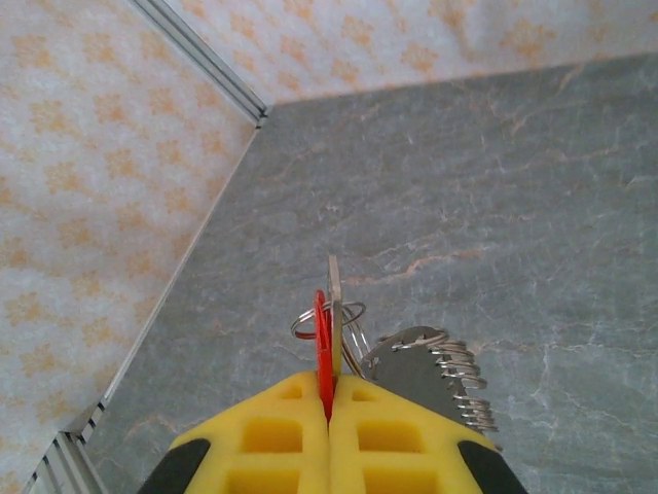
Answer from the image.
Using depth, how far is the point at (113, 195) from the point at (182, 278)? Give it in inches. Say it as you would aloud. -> Eight inches.
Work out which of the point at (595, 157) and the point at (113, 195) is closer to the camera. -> The point at (595, 157).
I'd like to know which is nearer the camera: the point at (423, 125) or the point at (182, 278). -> The point at (423, 125).
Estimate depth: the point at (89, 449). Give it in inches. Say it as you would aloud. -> Twenty-five inches.
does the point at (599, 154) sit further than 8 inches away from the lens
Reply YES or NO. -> YES.
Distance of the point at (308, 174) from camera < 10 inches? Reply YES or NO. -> NO.
